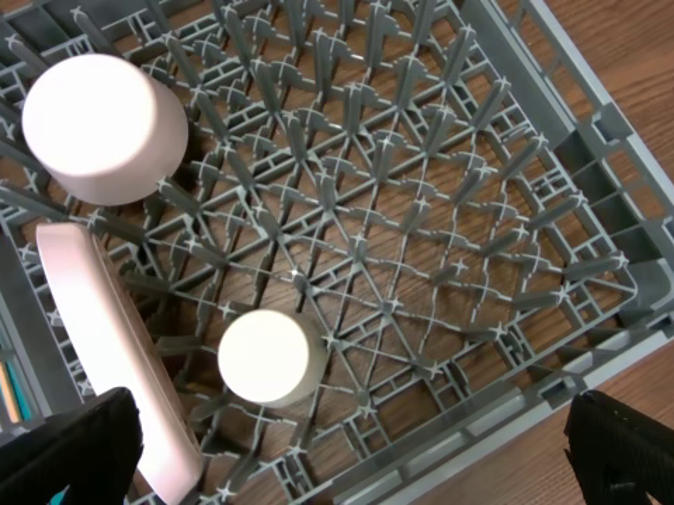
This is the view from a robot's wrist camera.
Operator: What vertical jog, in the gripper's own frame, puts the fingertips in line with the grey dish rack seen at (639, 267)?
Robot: 10.1 cm down
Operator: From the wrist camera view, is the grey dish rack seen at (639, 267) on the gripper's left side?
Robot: no
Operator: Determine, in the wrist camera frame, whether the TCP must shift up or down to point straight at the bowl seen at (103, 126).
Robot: up
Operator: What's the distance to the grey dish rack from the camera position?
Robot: approximately 38.3 cm
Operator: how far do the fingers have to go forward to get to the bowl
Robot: approximately 26.7 cm
